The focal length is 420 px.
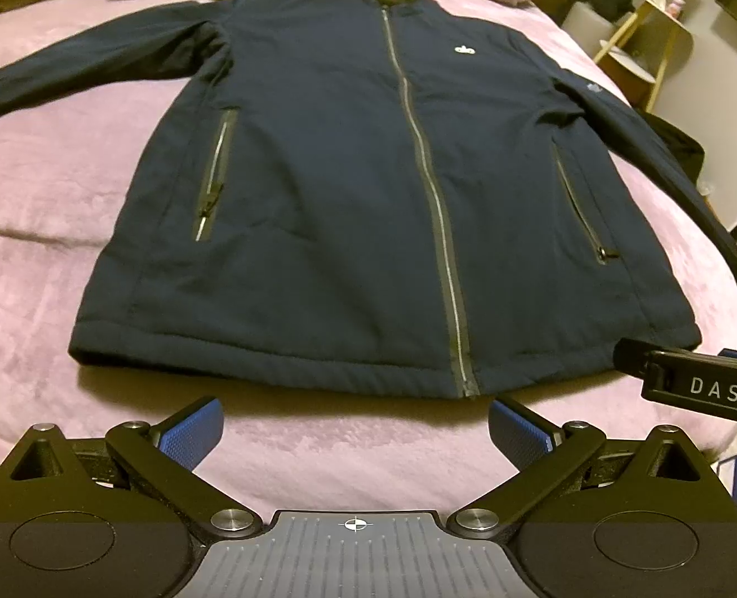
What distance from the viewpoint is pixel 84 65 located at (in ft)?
1.110

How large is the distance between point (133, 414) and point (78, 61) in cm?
42.5

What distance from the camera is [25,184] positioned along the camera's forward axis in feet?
0.886

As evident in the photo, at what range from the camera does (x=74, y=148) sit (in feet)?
0.993

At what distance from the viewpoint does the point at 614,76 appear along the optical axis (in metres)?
1.776

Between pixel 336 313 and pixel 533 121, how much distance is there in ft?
1.139

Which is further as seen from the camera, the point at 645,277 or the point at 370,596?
the point at 645,277

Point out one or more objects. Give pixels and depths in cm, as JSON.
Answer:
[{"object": "pink bed cover", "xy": [20, 277], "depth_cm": 23.1}, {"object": "dark navy zip-up jacket", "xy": [352, 198], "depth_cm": 30.0}]

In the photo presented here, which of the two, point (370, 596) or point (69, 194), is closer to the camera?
point (370, 596)

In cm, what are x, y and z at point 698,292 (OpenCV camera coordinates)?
(41.3, -0.9, 40.0)

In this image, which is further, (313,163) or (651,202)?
(651,202)

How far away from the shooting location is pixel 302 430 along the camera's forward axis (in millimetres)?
238

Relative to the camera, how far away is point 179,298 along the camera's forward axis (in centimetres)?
22.1

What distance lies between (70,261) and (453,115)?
1.266 ft

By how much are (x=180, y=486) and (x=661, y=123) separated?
2284 mm

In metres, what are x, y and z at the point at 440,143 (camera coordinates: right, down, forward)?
(0.068, -0.147, 0.371)

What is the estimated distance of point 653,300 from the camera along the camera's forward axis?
0.334m

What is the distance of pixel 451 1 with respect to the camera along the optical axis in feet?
2.351
